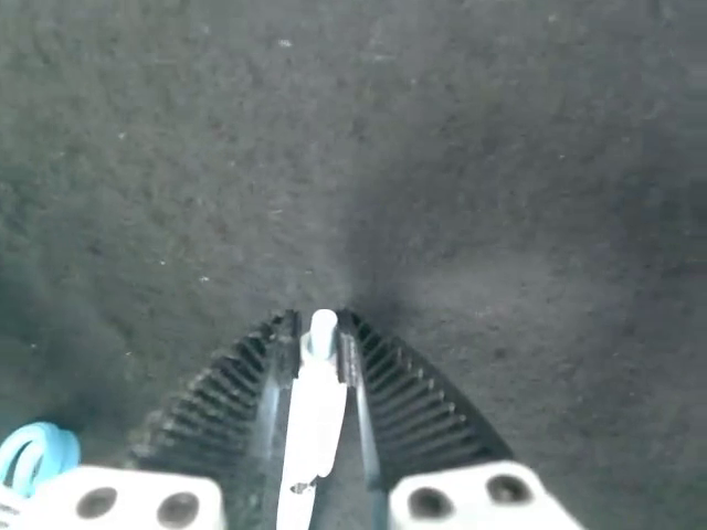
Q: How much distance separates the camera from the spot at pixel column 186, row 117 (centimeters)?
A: 12.5 centimetres
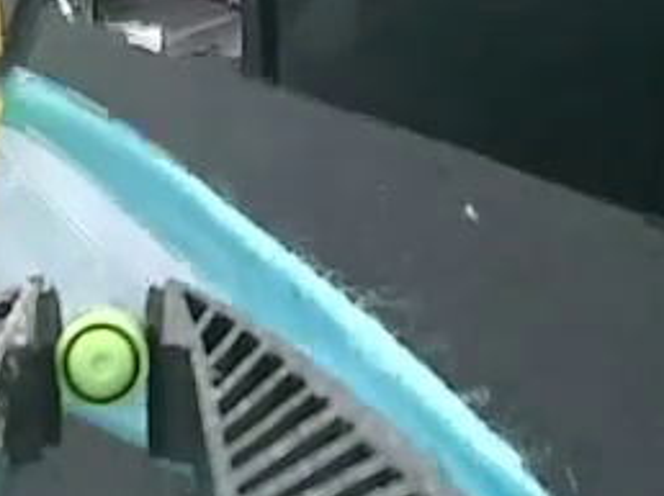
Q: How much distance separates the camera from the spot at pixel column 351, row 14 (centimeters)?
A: 82.9 centimetres
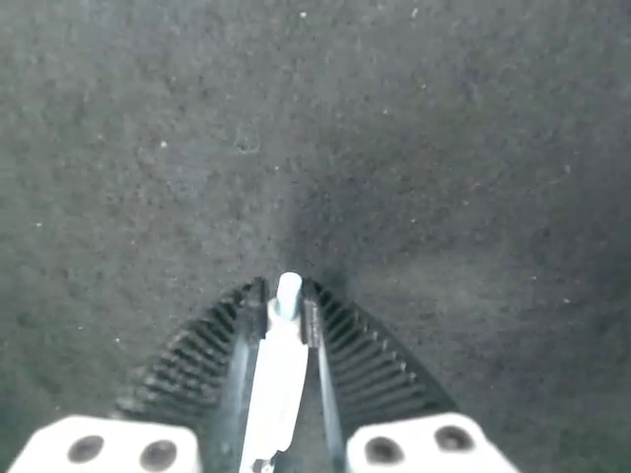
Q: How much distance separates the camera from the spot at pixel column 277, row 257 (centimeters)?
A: 13.1 centimetres
